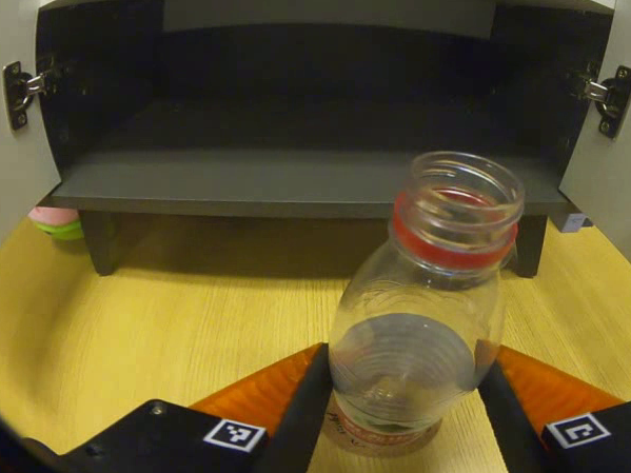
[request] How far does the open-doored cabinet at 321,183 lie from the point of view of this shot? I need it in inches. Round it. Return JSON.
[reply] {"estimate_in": 10}
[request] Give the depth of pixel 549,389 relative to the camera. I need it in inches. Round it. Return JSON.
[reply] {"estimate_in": 4}
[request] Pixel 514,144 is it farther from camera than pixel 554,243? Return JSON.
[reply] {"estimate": false}
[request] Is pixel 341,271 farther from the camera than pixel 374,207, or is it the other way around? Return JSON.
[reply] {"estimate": "pixel 341,271"}
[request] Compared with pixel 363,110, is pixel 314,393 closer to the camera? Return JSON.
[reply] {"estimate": true}
